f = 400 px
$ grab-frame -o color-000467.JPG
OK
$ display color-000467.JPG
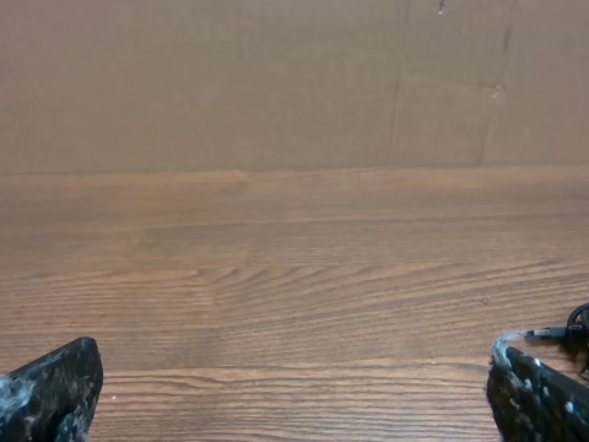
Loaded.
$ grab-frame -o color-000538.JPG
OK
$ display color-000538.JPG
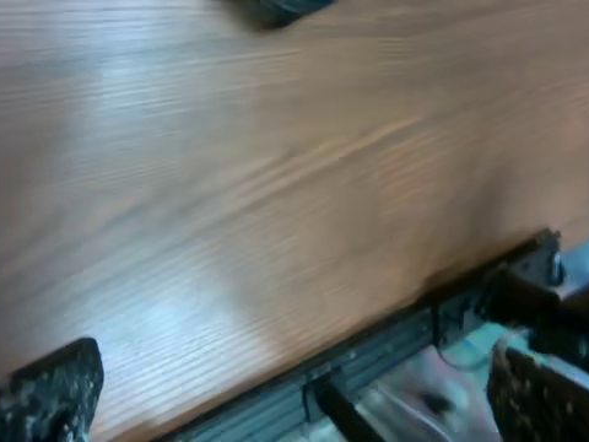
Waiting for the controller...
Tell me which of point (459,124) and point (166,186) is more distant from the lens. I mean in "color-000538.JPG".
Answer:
The more distant is point (459,124).
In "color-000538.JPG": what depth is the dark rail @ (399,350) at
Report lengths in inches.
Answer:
That's 17.1 inches.
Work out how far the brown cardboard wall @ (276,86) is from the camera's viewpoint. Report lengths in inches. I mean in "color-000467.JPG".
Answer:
It's roughly 22.2 inches from the lens.
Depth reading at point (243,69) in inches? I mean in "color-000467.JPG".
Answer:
Roughly 21.7 inches from the viewpoint.
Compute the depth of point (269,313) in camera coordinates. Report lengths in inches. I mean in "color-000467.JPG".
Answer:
13.7 inches from the camera.
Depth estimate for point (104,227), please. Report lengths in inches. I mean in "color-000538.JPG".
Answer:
10.7 inches, roughly.
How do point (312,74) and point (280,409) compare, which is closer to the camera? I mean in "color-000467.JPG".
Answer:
It's point (280,409).
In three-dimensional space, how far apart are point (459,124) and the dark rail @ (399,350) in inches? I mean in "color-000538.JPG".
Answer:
approx 9.8 inches
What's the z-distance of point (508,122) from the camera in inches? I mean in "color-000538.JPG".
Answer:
About 17.6 inches.
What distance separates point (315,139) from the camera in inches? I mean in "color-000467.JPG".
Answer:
Roughly 23.8 inches.
